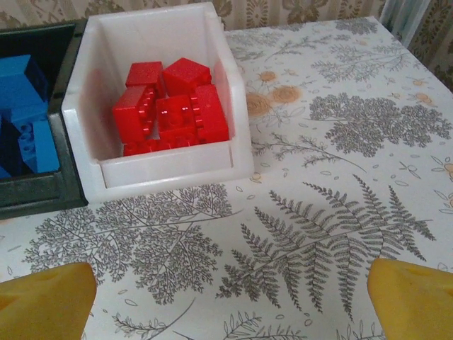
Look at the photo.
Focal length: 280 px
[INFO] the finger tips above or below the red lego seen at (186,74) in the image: below
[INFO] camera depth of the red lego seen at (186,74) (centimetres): 27.1
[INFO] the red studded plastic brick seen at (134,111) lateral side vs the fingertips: left
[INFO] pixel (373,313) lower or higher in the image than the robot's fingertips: lower
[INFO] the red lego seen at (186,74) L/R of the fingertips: left
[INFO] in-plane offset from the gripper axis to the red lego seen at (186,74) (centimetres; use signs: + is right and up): [-4.1, 4.2]
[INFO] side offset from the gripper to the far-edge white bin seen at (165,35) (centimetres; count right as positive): -6.3
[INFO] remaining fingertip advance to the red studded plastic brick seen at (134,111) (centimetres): 15.0
